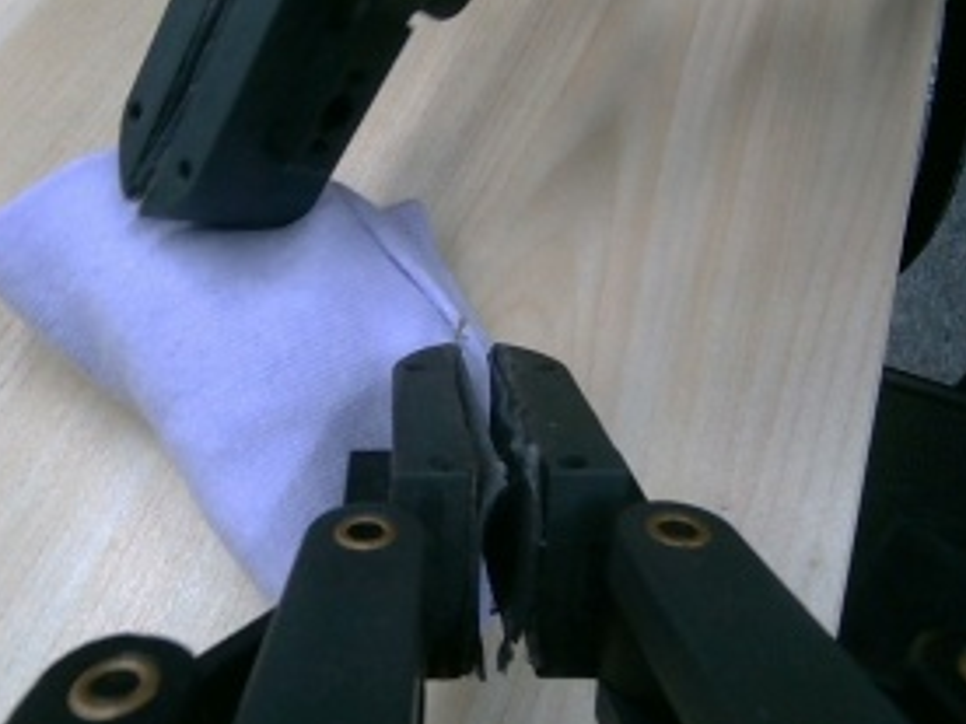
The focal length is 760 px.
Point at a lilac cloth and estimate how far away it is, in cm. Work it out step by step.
Pixel: (246, 330)
Opposite edges: (134, 403), (360, 200)
Span in the image = sqrt((360 - 134)^2 + (403 - 200)^2) = 304 px
Real span ≈ 4.3 cm
Distance from the camera = focal length * real span / span in the image = 760 * 4.3 / 304 = 10.8 cm
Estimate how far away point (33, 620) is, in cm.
11.6
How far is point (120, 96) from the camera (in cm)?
16.0
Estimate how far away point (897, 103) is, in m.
0.167
